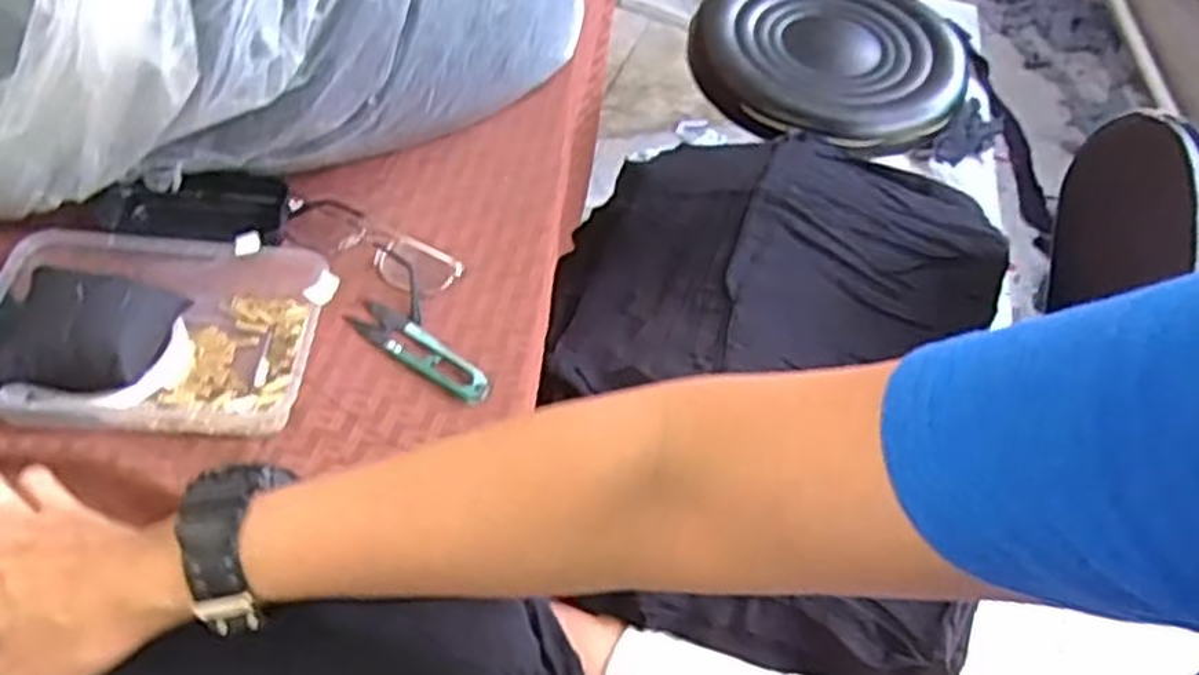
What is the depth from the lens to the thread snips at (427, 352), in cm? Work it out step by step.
Edges: (362, 303), (490, 392)
Actual span across the view ≈ 9.3 cm
Span in the image = sqrt((490 - 362)^2 + (392 - 303)^2) = 156 px
Focal length ≈ 920 px
Distance = focal length * actual span / span in the image = 920 * 9.3 / 156 = 54.8 cm
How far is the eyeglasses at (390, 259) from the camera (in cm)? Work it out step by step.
Edges: (290, 195), (440, 293)
Actual span across the view ≈ 11.4 cm
Span in the image = sqrt((440 - 290)^2 + (293 - 195)^2) = 179 px
Distance = focal length * actual span / span in the image = 920 * 11.4 / 179 = 58.6 cm
